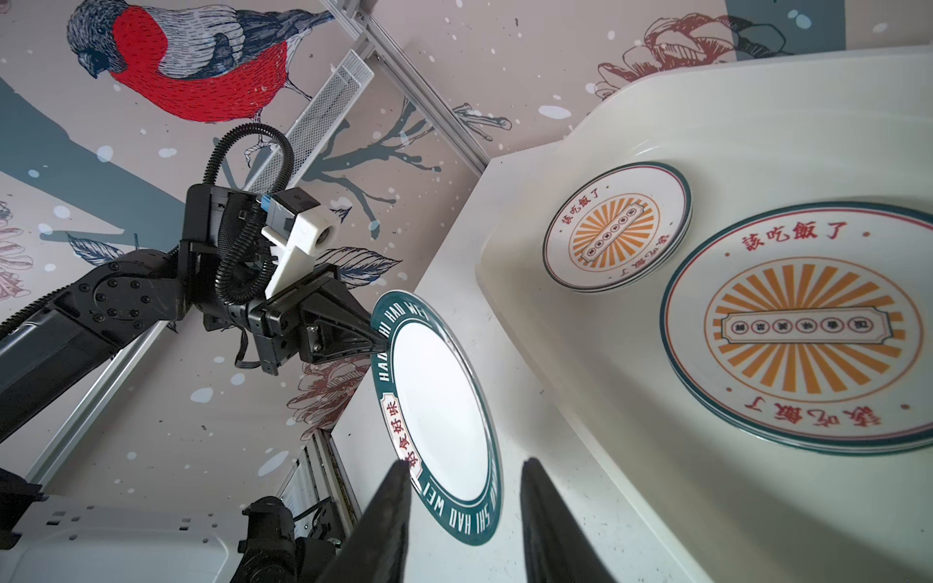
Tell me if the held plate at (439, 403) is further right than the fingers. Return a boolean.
False
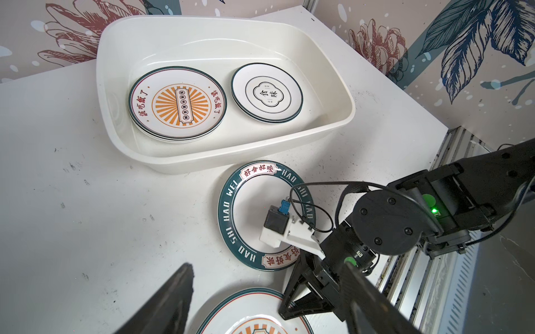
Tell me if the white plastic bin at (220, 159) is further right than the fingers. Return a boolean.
False
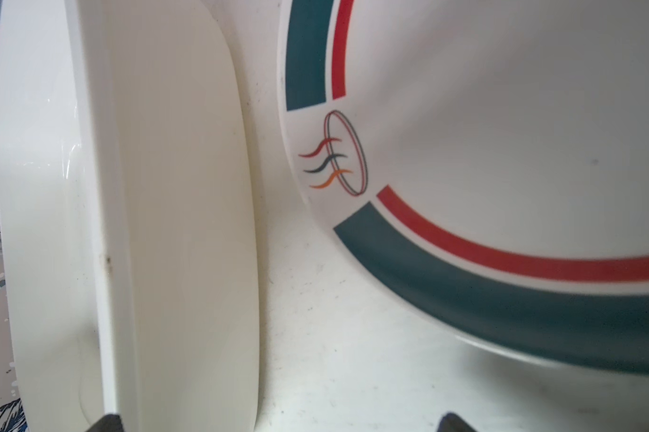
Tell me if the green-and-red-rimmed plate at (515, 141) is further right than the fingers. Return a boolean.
True
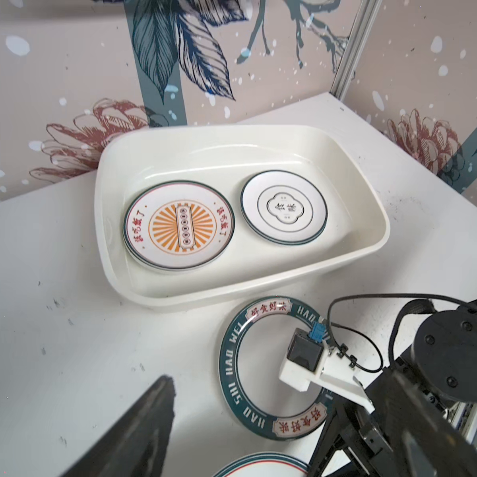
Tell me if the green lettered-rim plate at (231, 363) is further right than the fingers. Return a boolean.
False
